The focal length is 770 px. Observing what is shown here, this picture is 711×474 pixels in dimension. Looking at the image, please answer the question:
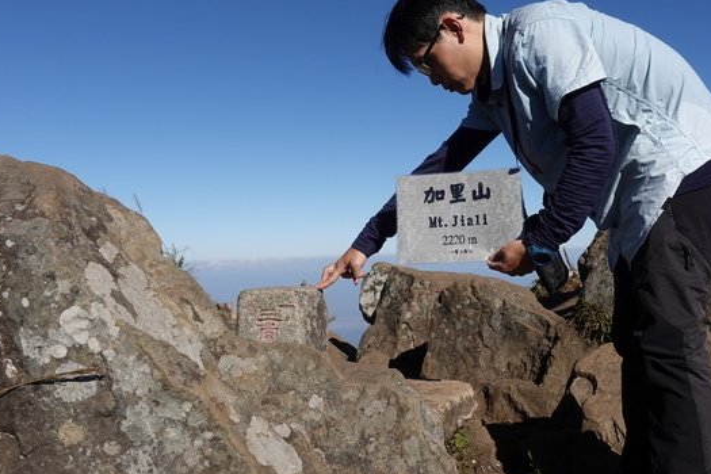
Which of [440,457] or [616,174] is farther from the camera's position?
[440,457]

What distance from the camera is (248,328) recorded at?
23.8ft

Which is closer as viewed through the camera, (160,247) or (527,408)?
(160,247)

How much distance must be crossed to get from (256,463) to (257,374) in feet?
2.35

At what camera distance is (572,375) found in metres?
4.67

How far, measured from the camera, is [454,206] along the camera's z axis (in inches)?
187

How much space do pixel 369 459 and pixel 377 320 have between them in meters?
3.64

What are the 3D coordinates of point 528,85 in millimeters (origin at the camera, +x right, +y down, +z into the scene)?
(665, -579, 2880)

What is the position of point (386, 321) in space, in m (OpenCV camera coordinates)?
(0.28, 0.74, 6.83)

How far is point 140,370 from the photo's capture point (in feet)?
7.58

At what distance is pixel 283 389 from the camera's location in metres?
3.16

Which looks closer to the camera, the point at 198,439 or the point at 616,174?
the point at 198,439

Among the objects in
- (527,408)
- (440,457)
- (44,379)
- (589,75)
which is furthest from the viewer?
(527,408)

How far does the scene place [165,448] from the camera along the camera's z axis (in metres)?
2.29

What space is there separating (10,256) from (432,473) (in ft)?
6.39

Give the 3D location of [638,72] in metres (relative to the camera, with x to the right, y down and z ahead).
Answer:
(1.07, -0.62, 2.80)

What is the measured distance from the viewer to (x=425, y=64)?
10.4ft

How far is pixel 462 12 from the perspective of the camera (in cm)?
304

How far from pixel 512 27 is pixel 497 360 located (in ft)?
11.0

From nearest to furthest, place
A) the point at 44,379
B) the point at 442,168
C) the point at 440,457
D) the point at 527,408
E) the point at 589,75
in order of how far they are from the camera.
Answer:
the point at 44,379
the point at 589,75
the point at 440,457
the point at 442,168
the point at 527,408

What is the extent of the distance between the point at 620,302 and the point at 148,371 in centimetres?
188

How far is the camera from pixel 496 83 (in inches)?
120

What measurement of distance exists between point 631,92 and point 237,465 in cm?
190
